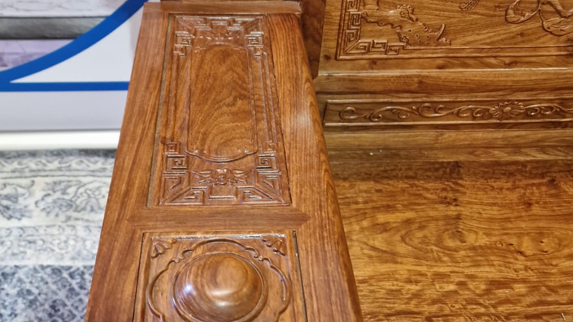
At what distance from the camera does the carved round boss located at (219, 295) appear in centimeters? Digits only.

66.2

Looking at this photo, what's the depth of the surface at (278, 303) in centimeters? Digits only.

67.5

the camera and the surface at (164, 261) more than 40 cm apart? True or false?

true

Where along the depth axis is the surface at (338, 286), counting from the camera in centimeters? Digits only.

68.8

How far would I have to move to get from the carved round boss located at (219, 295) to the surface at (164, 261) in a straight line in centimeters? Digits only.

7.3

Estimate depth: the surface at (208, 95). Use centimeters. Digits only.

88.4

